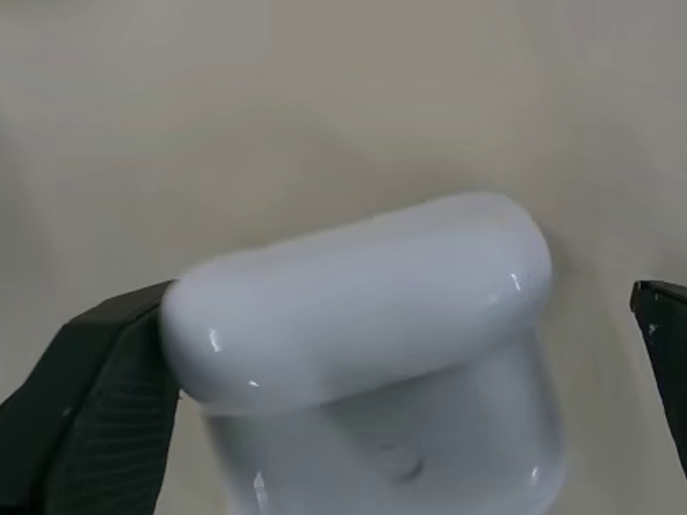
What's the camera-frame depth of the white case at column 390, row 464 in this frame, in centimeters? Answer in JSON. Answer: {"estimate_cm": 9.6}
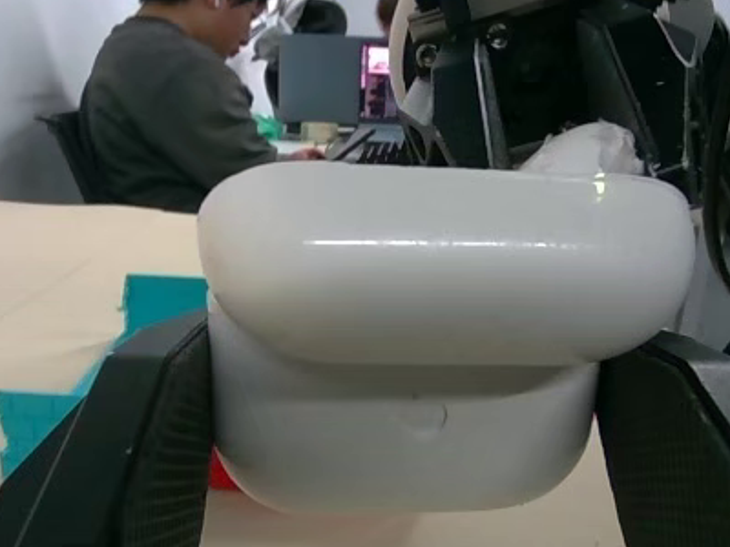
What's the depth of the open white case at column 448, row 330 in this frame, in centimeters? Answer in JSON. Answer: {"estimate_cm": 7.7}
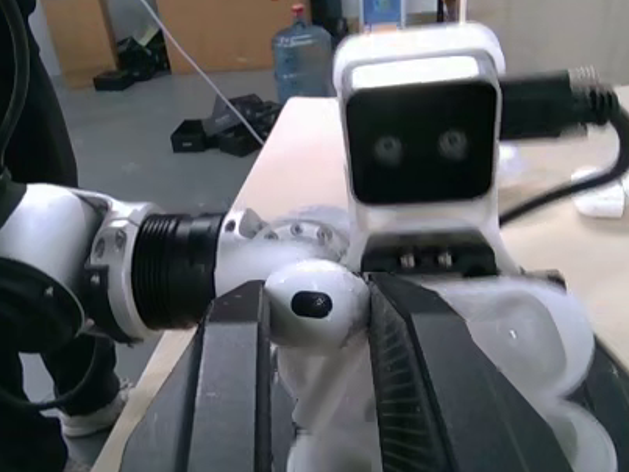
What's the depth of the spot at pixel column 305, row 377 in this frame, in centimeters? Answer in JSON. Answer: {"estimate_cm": 11.1}
